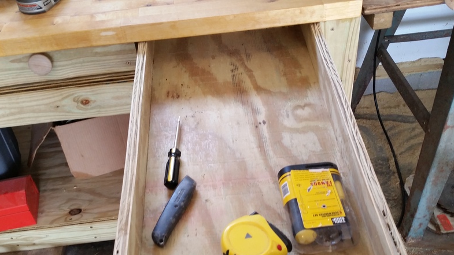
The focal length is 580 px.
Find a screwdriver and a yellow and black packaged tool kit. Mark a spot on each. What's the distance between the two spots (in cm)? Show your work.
Screwdriver: at (173, 163), depth ≈ 98.6 cm
Yellow and black packaged tool kit: at (317, 207), depth ≈ 88.3 cm
Offset in the image plane ≈ 23.8 cm
Depth offset = 98.6 − 88.3 = 10.3 cm
Distance = √(offset in the image plane² + depth offset²) = √(23.8² + 10.3²) = 25.9 cm
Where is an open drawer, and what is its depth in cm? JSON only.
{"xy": [238, 180], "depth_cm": 98.4}
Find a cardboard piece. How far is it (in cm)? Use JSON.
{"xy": [88, 144], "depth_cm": 172.8}
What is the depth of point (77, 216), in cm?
171.3
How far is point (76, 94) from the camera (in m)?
1.31
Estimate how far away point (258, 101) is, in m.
1.13
